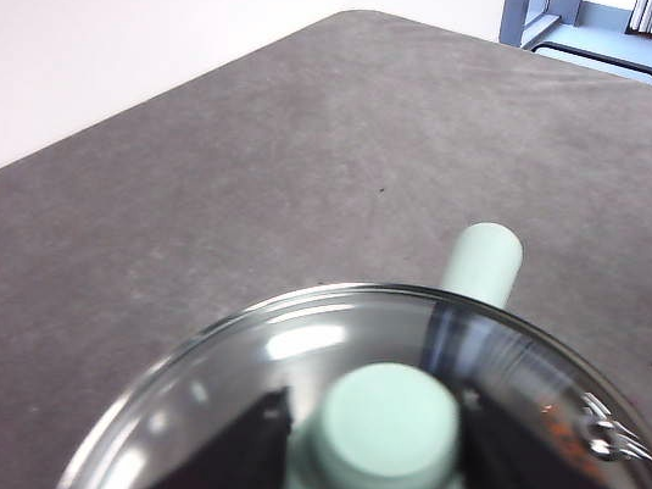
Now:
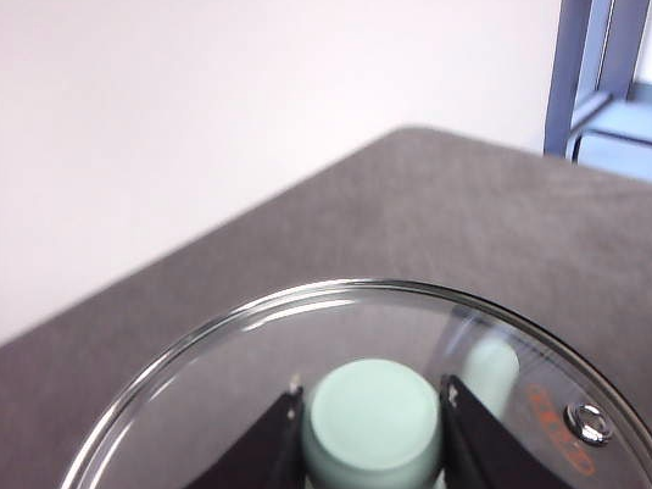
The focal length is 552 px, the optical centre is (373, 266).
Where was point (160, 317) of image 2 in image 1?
[42, 216]
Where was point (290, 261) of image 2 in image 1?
[212, 153]
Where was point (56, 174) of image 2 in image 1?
out of view
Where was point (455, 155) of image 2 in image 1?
[408, 43]
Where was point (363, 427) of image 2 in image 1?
moved
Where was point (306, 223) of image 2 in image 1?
[232, 111]
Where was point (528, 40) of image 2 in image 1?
out of view
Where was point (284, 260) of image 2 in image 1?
[204, 152]
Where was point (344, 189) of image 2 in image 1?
[278, 75]
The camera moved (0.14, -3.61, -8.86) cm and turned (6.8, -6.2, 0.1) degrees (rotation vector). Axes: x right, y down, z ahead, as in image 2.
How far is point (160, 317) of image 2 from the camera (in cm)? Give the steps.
In image 1: (42, 216)
Lens distortion: small
With the camera's turn undone = (42, 216) rotated by (-6.8, 6.2, -0.1) degrees = (120, 283)
Parallax in x = 120 − 160 = -40 px
Pixels from centre = 120 − 373 = -253 px
Depth = (focal length × move right − pixels from centre × move ahead) ÷ parallax = (552 × 0.14 − (-253) × (-8.86)) ÷ (-40) = (77.28 − 2241.58) ÷ (-40) = -2164.3 ÷ (-40) = 54.1 cm
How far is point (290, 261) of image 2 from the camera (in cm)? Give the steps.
In image 1: (212, 153)
Lens distortion: small
With the camera's turn undone = (212, 153) rotated by (-6.8, 6.2, -0.1) degrees = (277, 222)
Parallax in y = 222 − 261 = -39 px
Pixels from centre = 222 − 266 = -44 px
Depth = (focal length × move down − pixels from centre × move ahead) ÷ parallax = (552 × (-3.61) − (-44) × (-8.86)) ÷ (-39) = (-1992.72 − 389.84) ÷ (-39) = -2382.56 ÷ (-39) = 61.1 cm
